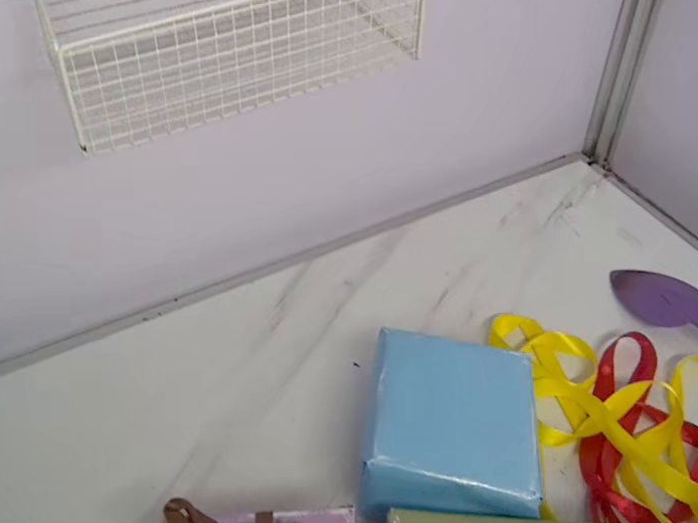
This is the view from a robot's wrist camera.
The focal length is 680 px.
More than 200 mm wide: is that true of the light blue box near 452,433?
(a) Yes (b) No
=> (b)
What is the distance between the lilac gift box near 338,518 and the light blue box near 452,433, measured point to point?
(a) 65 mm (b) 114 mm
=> (b)
